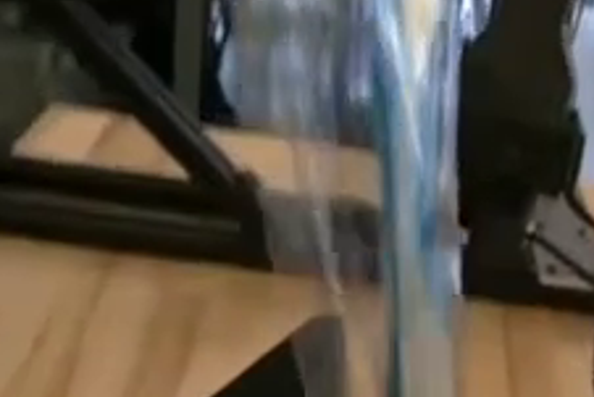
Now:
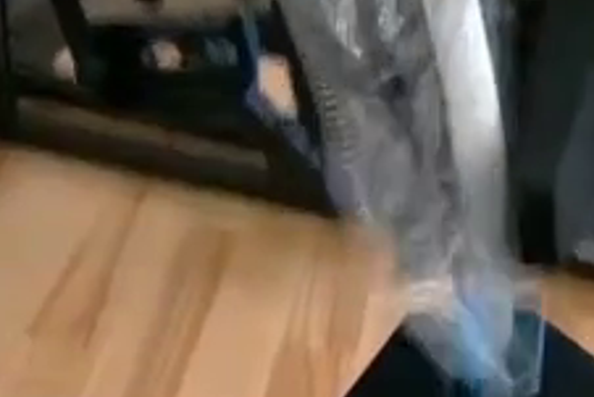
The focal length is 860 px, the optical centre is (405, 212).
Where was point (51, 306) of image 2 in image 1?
[18, 385]
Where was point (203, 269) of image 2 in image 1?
[175, 335]
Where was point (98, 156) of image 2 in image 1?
[61, 234]
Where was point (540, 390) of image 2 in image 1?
on the gripper
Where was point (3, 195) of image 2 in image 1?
out of view
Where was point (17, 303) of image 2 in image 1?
out of view
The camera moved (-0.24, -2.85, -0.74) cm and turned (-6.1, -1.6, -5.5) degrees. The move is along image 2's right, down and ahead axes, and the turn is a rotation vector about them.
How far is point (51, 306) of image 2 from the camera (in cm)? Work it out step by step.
In image 1: (18, 385)
Lens distortion: small
Without the rotation = (18, 385) rotated by (6.1, 1.6, 5.5) degrees = (41, 254)
Shift in y = 254 − 306 = -52 px
Pixels from centre = 254 − 212 = 42 px
Depth = (focal length × move down − pixels from centre × move ahead) ÷ shift = (860 × (-2.85) − 42 × (-0.74)) ÷ (-52) = (-2451 − (-31.08)) ÷ (-52) = -2419.92 ÷ (-52) = 46.5 cm
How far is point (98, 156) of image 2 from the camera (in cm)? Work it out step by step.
In image 1: (61, 234)
Lens distortion: small
Without the rotation = (61, 234) rotated by (6.1, 1.6, 5.5) degrees = (91, 111)
Shift in y = 111 − 156 = -45 px
Pixels from centre = 111 − 212 = -101 px
Depth = (focal length × move down − pixels from centre × move ahead) ÷ shift = (860 × (-2.85) − (-101) × (-0.74)) ÷ (-45) = (-2451 − 74.74) ÷ (-45) = -2525.74 ÷ (-45) = 56.1 cm
